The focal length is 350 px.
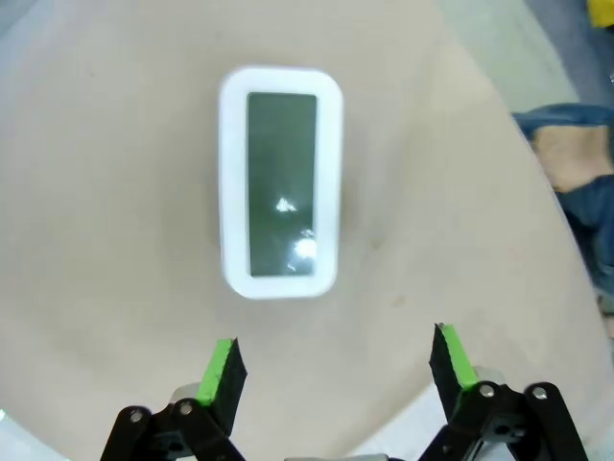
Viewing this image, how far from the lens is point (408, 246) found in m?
0.276

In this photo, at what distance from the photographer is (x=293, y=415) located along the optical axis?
0.302m

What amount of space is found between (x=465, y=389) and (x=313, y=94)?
0.168 metres

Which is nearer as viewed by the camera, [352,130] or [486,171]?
[352,130]

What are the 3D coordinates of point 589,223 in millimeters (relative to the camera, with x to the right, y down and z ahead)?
(361, -16, 339)

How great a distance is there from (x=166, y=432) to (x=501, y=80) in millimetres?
1338

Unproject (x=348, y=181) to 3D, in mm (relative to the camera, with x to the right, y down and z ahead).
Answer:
(31, -40, 253)

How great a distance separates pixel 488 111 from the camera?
0.259 m

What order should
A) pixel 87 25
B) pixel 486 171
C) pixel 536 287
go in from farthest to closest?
pixel 536 287
pixel 486 171
pixel 87 25

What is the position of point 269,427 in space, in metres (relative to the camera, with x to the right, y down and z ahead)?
(-0.037, 0.187, 0.302)

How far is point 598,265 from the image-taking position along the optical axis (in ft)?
1.089

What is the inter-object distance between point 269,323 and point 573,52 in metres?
1.692

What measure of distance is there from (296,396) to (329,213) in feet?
0.602

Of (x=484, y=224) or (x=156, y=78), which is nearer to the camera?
(x=156, y=78)

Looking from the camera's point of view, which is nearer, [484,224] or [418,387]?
[484,224]

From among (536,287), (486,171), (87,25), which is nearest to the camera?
(87,25)

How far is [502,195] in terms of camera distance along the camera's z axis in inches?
11.08

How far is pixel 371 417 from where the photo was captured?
31.9cm

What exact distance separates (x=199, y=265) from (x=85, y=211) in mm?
98

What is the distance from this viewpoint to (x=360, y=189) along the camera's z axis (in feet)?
0.842

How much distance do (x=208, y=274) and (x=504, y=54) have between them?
1281 mm

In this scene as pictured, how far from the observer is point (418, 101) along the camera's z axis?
0.246m

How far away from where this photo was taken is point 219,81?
21.8 centimetres
